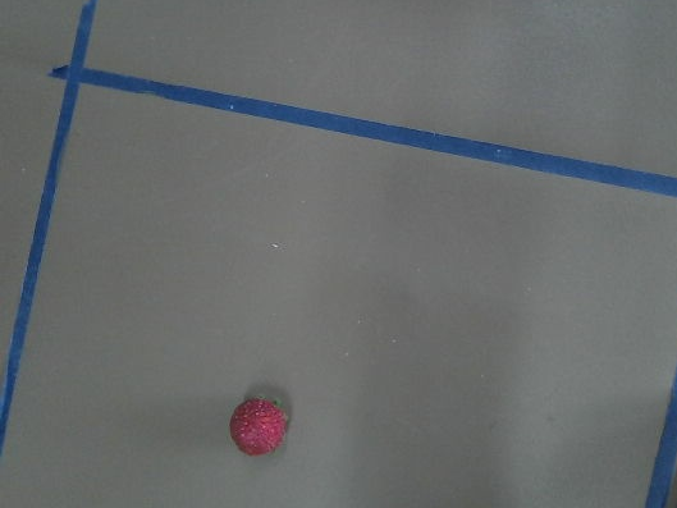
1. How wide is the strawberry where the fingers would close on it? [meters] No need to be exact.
0.03 m.
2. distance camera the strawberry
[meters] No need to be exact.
0.34 m.
